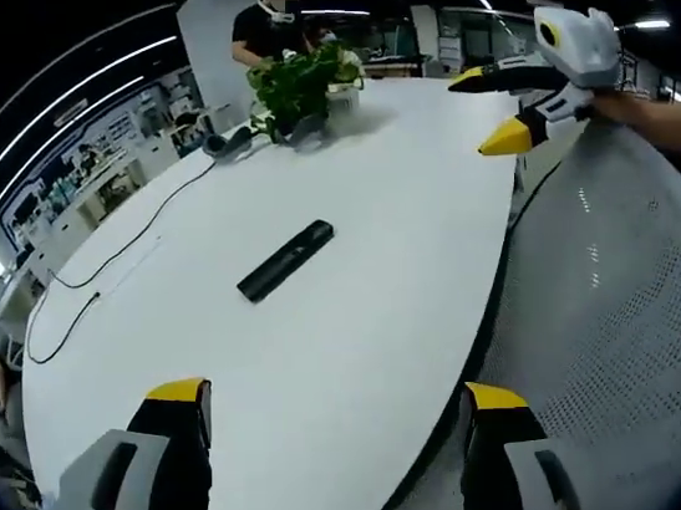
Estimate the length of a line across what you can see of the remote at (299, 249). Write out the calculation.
Physical size ≈ 14.9 cm
Edges: (244, 297), (329, 223)
Size in pixels = √((329 − 244)² + (297 − 223)²) = 113 px
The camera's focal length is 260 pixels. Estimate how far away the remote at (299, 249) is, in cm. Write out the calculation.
Distance from the camera = focal length × physical size / size in pixels = 260 × 14.9 / 113 = 34.3 cm
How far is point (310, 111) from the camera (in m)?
0.61
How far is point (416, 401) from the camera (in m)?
0.19
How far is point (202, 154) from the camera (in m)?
0.86
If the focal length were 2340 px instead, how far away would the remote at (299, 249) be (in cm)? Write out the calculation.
Distance from the camera = focal length × physical size / size in pixels = 2340 × 14.9 / 113 = 308.5 cm
